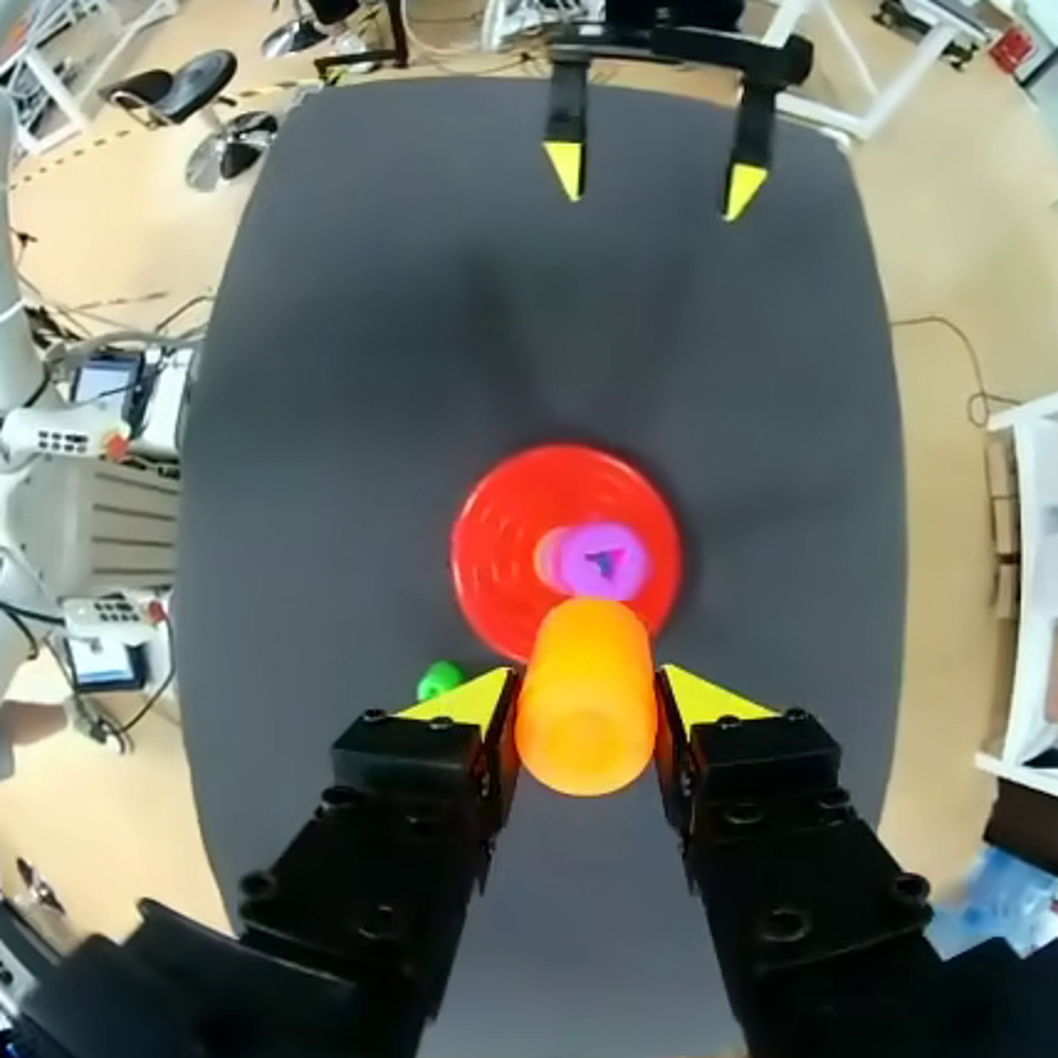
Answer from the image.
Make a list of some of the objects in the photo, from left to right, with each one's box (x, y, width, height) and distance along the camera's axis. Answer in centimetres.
- green toy: [415, 660, 50, 42]; 33.9 cm
- red plate: [450, 445, 232, 217]; 37.8 cm
- purple cup: [554, 522, 96, 79]; 27.5 cm
- cardboard box: [984, 435, 34, 64]; 126.3 cm
- cardboard box: [991, 499, 30, 60]; 124.6 cm
- cardboard box: [994, 564, 27, 56]; 121.4 cm

